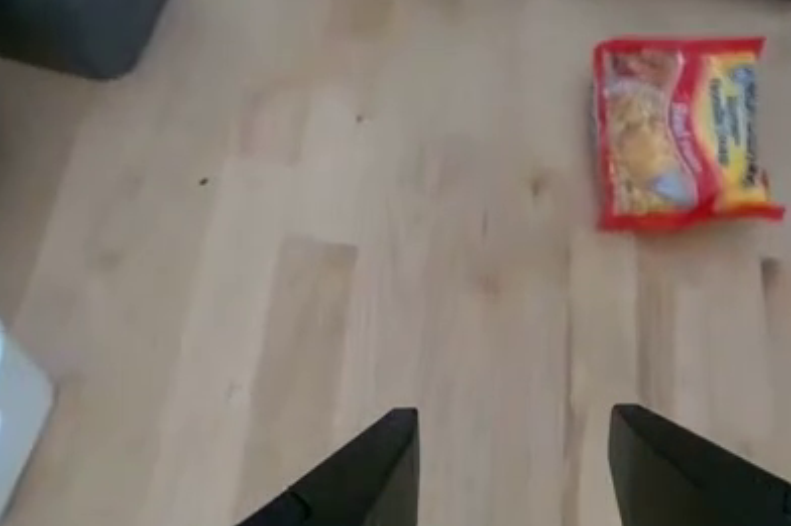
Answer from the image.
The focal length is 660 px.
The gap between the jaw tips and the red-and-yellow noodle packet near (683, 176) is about 36.8 centimeters.
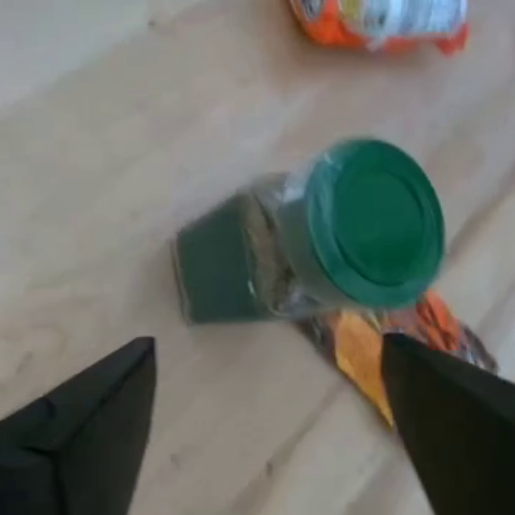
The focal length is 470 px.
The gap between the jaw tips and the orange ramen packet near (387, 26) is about 20.9 centimeters.
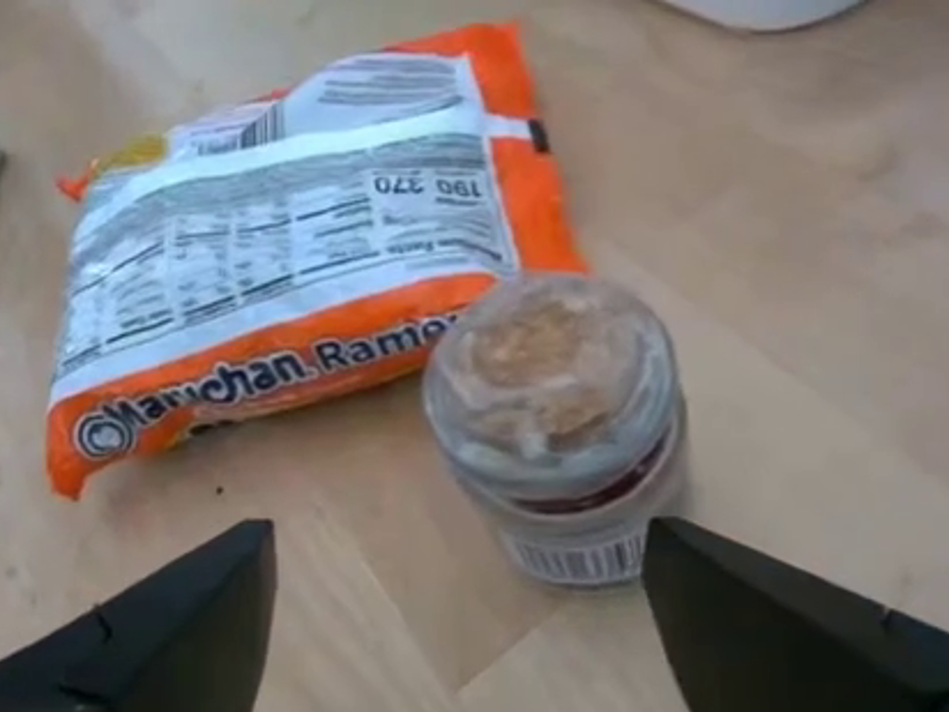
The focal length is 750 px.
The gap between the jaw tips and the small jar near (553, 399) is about 2.5 centimeters.
